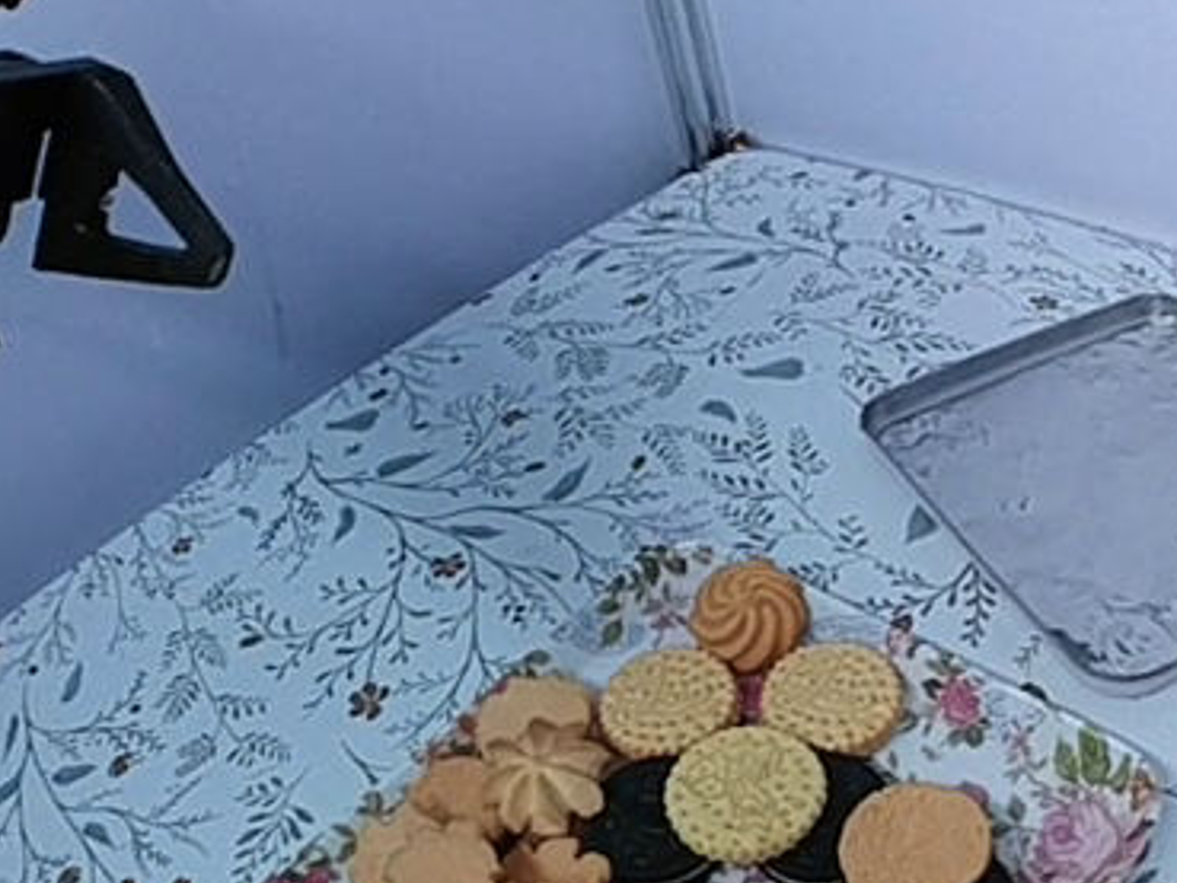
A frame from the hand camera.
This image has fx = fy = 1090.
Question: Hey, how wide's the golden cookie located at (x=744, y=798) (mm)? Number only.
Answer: 46

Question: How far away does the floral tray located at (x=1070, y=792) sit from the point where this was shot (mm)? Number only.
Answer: 308

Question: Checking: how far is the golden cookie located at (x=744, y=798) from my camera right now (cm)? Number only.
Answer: 31.3

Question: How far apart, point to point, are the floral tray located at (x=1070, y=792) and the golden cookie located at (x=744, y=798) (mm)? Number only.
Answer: 102

